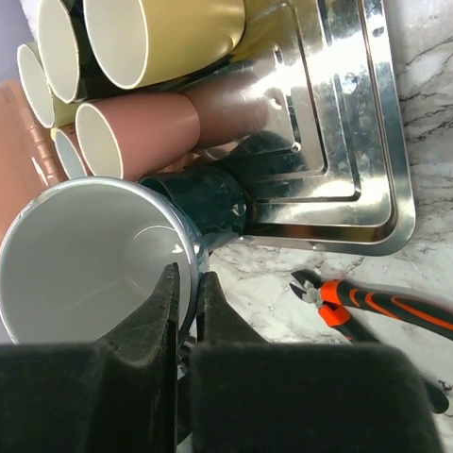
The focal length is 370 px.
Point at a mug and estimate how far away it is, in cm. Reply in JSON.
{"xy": [198, 33], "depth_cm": 25.6}
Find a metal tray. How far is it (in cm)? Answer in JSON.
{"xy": [298, 110], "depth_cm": 29.0}
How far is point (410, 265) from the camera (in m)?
0.273
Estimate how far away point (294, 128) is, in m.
0.299
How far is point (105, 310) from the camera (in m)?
0.182
